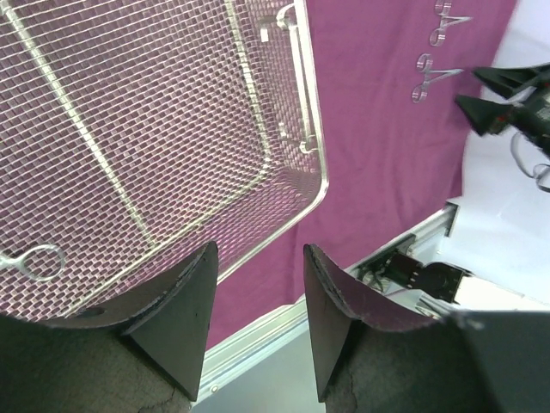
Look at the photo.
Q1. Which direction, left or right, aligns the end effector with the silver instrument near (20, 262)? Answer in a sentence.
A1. With respect to the fingers, the silver instrument near (20, 262) is located on the left.

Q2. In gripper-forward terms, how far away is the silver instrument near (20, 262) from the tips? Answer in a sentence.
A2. The gripper's remaining advance to be level with the silver instrument near (20, 262) is 1.6in.

